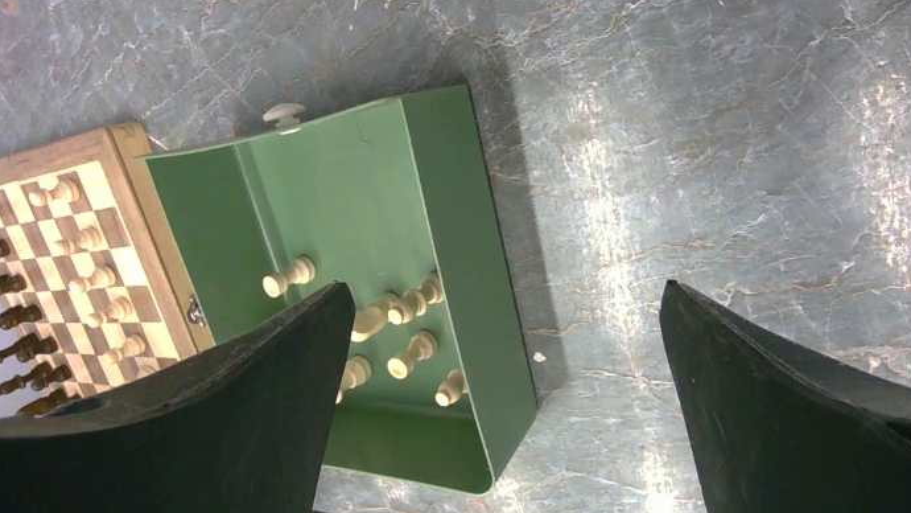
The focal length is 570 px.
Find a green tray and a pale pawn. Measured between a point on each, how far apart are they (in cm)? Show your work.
Green tray: pixel (353, 189), depth ≈ 33.4 cm
Pale pawn: pixel (423, 341), depth ≈ 33.7 cm
Offset in the image plane ≈ 9.8 cm
Depth offset = 33.7 - 33.4 = 0.3 cm
Distance = √(offset in the image plane² + depth offset²) = √(9.8² + 0.3²) = 9.8 cm
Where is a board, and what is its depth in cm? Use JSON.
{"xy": [89, 159], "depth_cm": 40.1}
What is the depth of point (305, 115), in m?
0.333
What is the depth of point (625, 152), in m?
0.257
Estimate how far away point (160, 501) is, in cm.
6.8
